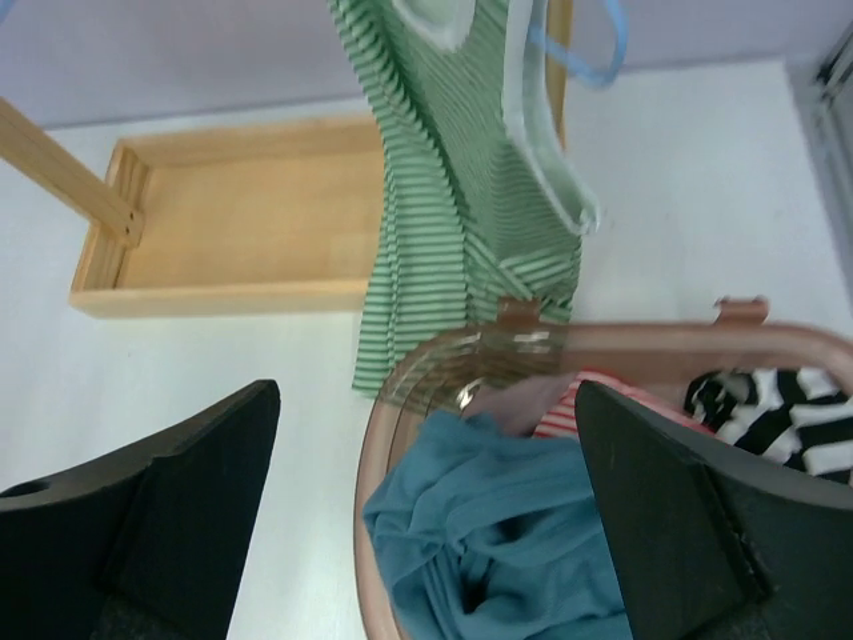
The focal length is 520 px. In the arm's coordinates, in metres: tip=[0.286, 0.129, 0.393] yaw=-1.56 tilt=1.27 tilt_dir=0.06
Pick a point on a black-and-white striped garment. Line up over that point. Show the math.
Black-and-white striped garment: at (789, 416)
Spot straight below the gripper: (485, 480)
Error right in the picture ≈ 0.237 m
Error up in the picture ≈ 0.050 m
Picture right, in the arm's axes = (cos(yaw), sin(yaw)) = (cos(-1.56), sin(-1.56)) = (0.011, -1.000)
Picture up, in the arm's axes = (-sin(yaw), cos(yaw)) = (1.000, 0.011)
Move = error right × picture right + error up × picture up = 0.237 × (0.011, -1.000) + 0.050 × (1.000, 0.011) = (0.053, -0.236) m
New position = tip + move = (0.286, 0.129) + (0.053, -0.236) = (0.339, -0.107) m
Length of the move = √(0.053² + (-0.236)²) = 0.242 m
Lined up before moving (within 0.02 m)? 0.242 ≥ 0.02, so no
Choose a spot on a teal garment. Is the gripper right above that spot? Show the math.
Teal garment: at (484, 523)
Spot straight below the gripper: (485, 480)
Error right in the picture ≈ -0.002 m
Error up in the picture ≈ -0.027 m
Picture right, in the arm's axes = (cos(yaw), sin(yaw)) = (cos(-1.56), sin(-1.56)) = (0.011, -1.000)
Picture up, in the arm's axes = (-sin(yaw), cos(yaw)) = (1.000, 0.011)
Move = error right × picture right + error up × picture up = -0.002 × (0.011, -1.000) + (-0.027) × (1.000, 0.011) = (-0.027, 0.002) m
New position = tip + move = (0.286, 0.129) + (-0.027, 0.002) = (0.259, 0.131) m
Length of the move = √((-0.027)² + 0.002²) = 0.027 m
Lined up (within 0.02 m)? 0.027 ≥ 0.02, so no
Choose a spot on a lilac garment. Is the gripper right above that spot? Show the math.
Lilac garment: at (520, 406)
Spot straight below the gripper: (485, 480)
Error right in the picture ≈ 0.026 m
Error up in the picture ≈ 0.073 m
Picture right, in the arm's axes = (cos(yaw), sin(yaw)) = (cos(-1.56), sin(-1.56)) = (0.011, -1.000)
Picture up, in the arm's axes = (-sin(yaw), cos(yaw)) = (1.000, 0.011)
Move = error right × picture right + error up × picture up = 0.026 × (0.011, -1.000) + 0.073 × (1.000, 0.011) = (0.073, -0.025) m
New position = tip + move = (0.286, 0.129) + (0.073, -0.025) = (0.359, 0.104) m
Length of the move = √(0.073² + (-0.025)²) = 0.077 m
Lined up (within 0.02 m)? 0.077 ≥ 0.02, so no
